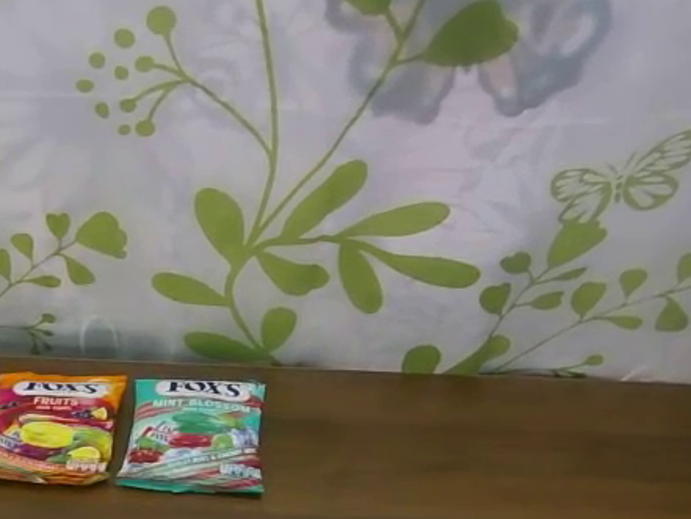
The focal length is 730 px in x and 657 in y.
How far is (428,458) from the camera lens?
73.5cm

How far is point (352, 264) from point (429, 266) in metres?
0.071

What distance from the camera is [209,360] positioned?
2.768ft

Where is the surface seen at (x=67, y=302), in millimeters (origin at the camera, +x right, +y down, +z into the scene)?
(-308, 47, 793)

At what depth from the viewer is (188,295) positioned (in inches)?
30.68

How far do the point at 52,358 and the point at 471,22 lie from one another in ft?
1.921

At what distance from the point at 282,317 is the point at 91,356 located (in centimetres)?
25.1

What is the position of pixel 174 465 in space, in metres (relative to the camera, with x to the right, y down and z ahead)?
(-0.150, 0.205, 0.638)

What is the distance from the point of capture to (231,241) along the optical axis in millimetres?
735

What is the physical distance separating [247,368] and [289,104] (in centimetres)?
34.3

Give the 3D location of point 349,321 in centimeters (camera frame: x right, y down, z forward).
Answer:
(0.4, 7.1, 78.7)

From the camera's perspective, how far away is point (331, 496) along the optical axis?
0.668m

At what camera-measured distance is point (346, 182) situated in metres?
0.695

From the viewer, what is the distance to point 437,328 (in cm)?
79.8

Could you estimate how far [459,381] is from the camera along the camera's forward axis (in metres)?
0.856

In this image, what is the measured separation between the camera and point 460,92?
64.1cm
